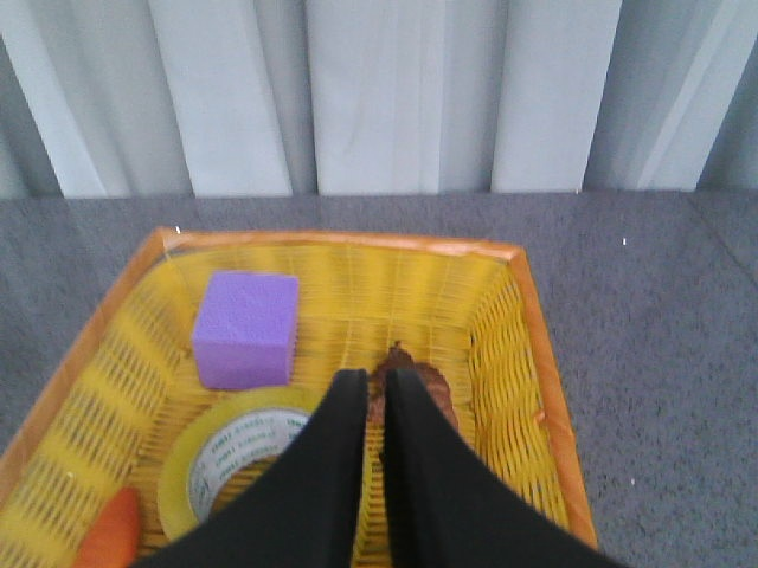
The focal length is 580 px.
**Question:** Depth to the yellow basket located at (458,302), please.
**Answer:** approx. 450 mm

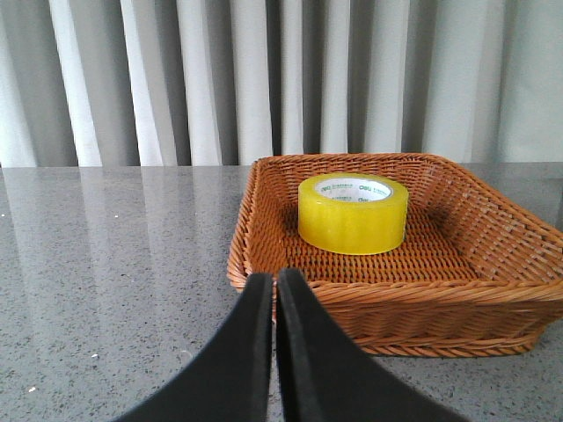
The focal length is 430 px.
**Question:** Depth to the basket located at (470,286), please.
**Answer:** approx. 259 mm

